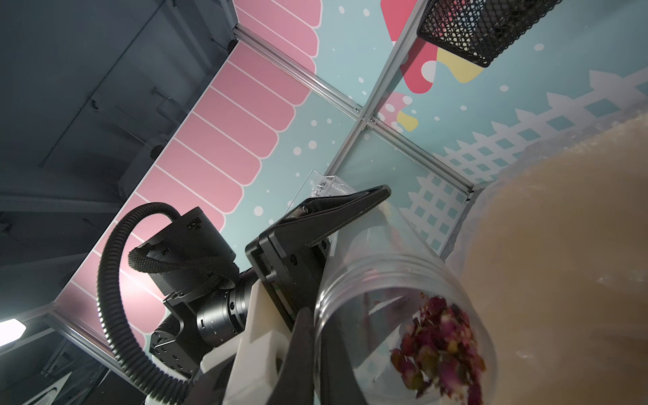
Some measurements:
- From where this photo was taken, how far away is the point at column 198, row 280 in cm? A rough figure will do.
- Roughly 21cm.
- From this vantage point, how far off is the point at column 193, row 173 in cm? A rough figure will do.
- Approximately 76cm.
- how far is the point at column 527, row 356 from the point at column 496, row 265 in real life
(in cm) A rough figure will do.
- Just about 6cm.
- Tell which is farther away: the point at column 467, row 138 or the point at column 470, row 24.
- The point at column 467, row 138 is more distant.
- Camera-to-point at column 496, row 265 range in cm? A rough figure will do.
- Looks like 19cm.
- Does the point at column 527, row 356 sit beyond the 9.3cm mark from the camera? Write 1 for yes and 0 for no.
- 1
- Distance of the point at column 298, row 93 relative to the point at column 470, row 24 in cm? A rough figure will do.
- Roughly 65cm in a straight line.
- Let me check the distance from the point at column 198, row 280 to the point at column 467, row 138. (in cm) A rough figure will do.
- approx 69cm
